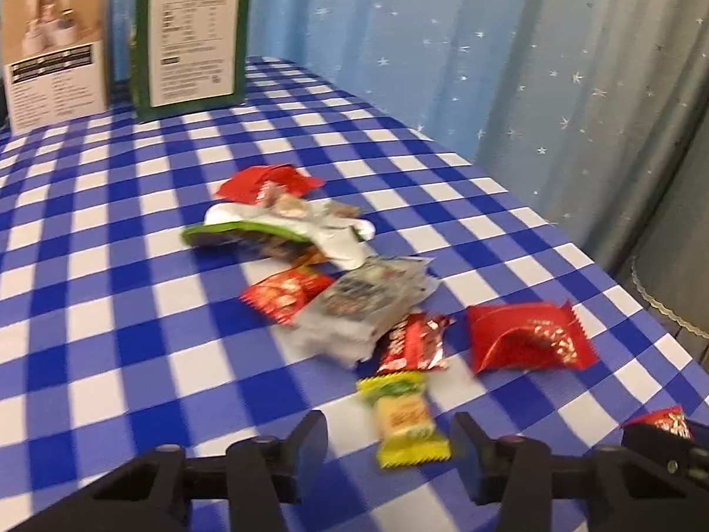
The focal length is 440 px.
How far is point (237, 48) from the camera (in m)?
0.386
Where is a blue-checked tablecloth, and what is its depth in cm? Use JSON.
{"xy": [82, 295], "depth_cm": 20.8}
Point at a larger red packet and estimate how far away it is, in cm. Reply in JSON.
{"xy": [528, 339], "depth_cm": 21.2}
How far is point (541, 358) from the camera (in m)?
0.218
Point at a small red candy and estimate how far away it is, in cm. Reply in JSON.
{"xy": [665, 419], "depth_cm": 16.4}
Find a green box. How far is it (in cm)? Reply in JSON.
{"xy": [193, 31], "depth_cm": 34.3}
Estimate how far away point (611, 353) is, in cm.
25.1
